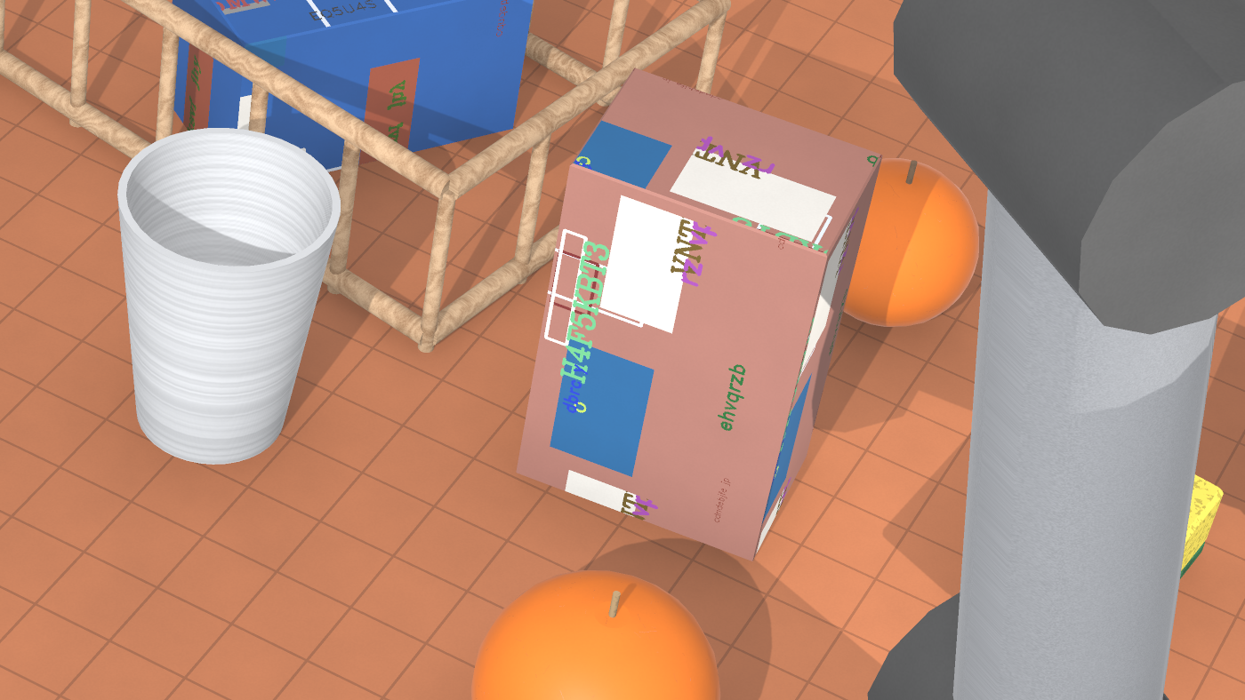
Prompt: Give me the range from the camera to the spot at (500, 486).
Response: 4.2 feet

Prompt: Let me know the depth of the box near (694, 310).
Response: 3.9 feet

Prompt: The spot at (347, 95) closer than the spot at (686, 265)?
Response: No

Prompt: please estimate depth for the cup near (218, 316)
Response: 3.9 feet

Prompt: How far is the spot at (524, 14) from me, looking through this camera?
Response: 4.5 feet

Prompt: Distance of the spot at (445, 385) from the lens?
Response: 4.3 feet

Prompt: Give the depth of the spot at (151, 358) relative to the camera.
Response: 4.0 feet

Prompt: For this image, determine the depth of the spot at (724, 347).
Response: 3.9 feet

